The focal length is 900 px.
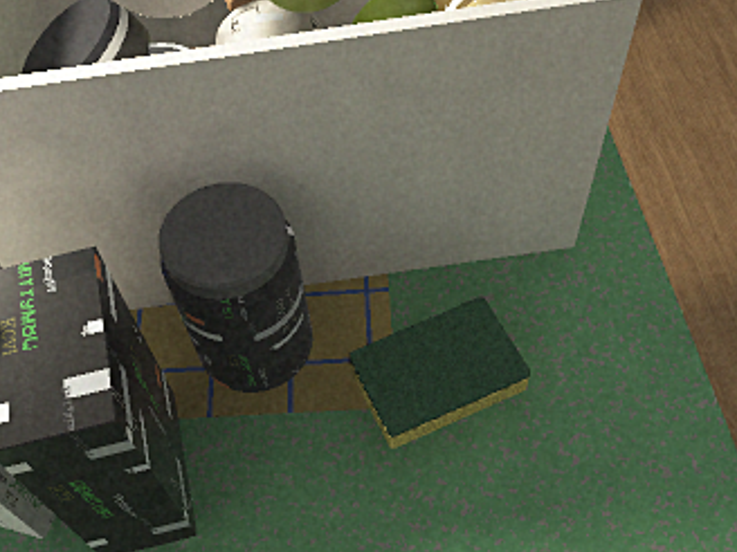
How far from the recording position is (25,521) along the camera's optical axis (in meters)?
0.513

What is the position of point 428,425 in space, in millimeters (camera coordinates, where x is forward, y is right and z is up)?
(556, 37, -92)

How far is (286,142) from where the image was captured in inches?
19.96

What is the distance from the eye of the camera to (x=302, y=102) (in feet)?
1.582

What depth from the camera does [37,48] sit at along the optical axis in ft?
1.877

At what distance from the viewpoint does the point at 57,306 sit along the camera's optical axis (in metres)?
0.424

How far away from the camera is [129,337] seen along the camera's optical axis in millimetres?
474

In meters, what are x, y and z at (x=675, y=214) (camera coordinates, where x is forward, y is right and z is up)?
(1.391, 0.458, 0.091)

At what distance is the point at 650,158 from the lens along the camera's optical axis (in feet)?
4.759

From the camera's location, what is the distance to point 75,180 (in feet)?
1.663

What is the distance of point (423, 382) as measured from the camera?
1.842ft

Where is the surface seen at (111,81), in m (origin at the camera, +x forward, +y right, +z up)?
(0.450, -0.130, 0.098)
